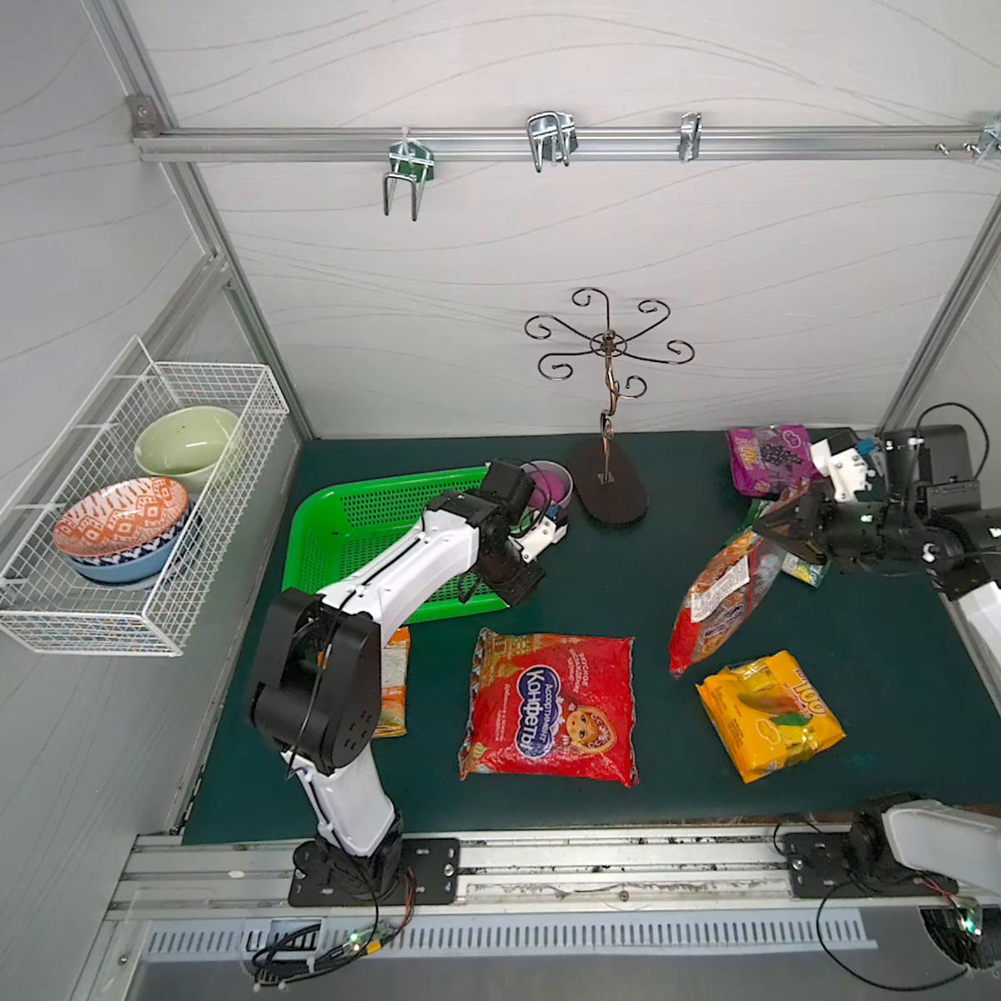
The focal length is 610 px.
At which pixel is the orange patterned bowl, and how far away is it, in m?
(111, 517), 0.643 m
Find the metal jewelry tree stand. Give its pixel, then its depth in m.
(608, 478), 1.145 m
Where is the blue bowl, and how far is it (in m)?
(140, 564), 0.580 m
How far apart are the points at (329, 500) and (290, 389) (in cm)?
27.8
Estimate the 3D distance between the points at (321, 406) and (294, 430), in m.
0.083
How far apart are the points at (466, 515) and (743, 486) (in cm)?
62.9
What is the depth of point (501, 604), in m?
0.820
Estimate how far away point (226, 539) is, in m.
0.684
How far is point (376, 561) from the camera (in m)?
0.556
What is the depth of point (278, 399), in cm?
81.1
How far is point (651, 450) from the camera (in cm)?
123.1
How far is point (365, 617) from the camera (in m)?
0.492
